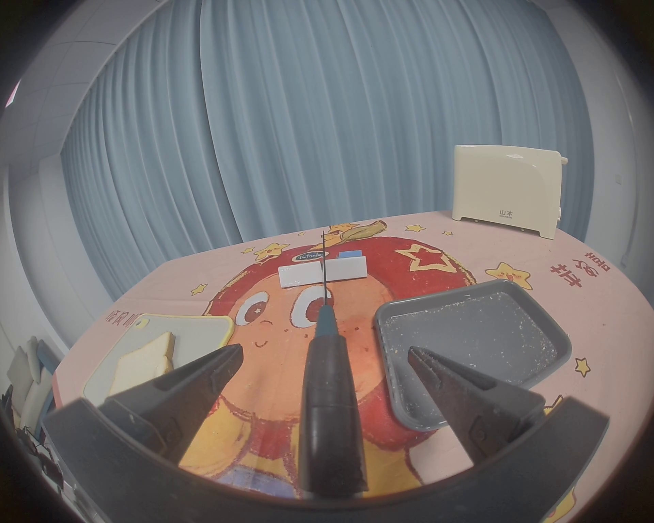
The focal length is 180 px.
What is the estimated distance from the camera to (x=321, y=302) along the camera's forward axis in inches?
7.64

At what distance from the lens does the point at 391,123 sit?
667mm

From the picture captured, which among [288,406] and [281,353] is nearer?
[288,406]

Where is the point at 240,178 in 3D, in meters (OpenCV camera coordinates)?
(-0.458, -0.441, 0.837)

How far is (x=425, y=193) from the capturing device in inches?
32.09

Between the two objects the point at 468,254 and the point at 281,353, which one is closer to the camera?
the point at 281,353

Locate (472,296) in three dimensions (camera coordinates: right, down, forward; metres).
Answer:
(0.142, 0.034, 0.140)

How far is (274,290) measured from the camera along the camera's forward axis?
0.773 feet

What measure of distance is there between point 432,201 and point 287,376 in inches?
40.68

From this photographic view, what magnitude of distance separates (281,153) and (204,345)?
0.916 metres

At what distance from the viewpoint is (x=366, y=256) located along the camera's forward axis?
10.50 inches

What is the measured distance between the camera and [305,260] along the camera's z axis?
0.979 ft

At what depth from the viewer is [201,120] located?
664 mm

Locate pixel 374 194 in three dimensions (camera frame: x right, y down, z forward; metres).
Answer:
(0.237, -0.331, 0.838)

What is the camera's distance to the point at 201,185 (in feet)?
2.771

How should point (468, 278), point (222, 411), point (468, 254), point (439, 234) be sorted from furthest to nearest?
point (439, 234) → point (468, 254) → point (468, 278) → point (222, 411)

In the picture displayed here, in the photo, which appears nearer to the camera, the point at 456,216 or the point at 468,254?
the point at 468,254

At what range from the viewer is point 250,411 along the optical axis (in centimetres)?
9.8

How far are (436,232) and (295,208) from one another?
782mm

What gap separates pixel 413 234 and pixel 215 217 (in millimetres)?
1059

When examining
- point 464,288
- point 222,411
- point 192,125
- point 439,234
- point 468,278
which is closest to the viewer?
point 222,411

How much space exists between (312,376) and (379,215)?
91.3cm

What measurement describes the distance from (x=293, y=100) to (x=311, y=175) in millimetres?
381
